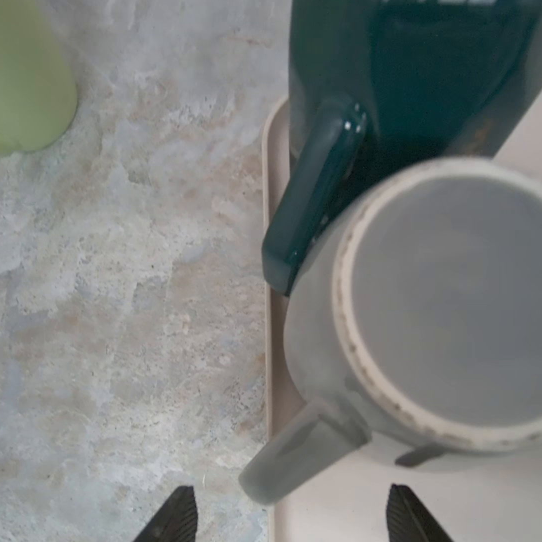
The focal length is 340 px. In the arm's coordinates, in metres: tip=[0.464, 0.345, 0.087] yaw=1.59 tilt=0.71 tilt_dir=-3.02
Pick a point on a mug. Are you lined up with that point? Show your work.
Mug: pixel (452, 324)
Going straight down, the gripper lands at: (306, 457)
Error right in the image ≈ 0.034 m
Error up in the image ≈ 0.039 m
Image right, in the arm's axes = (cos(yaw), sin(yaw)) = (cos(1.59), sin(1.59)) = (-0.019, 1.000)
Image up, in the arm's axes = (-sin(yaw), cos(yaw)) = (-1.000, -0.019)
Move = error right * image right + error up * image up = 0.034 * (-0.019, 1.000) + 0.039 * (-1.000, -0.019) = (-0.040, 0.033) m
Goal = tip + move = (0.464, 0.345) + (-0.040, 0.033) = (0.424, 0.378) m
Distance to move = sqrt((-0.040)^2 + 0.033^2) = 0.052 m
Lined up (within 0.02 m)? 0.052 >= 0.02, so no
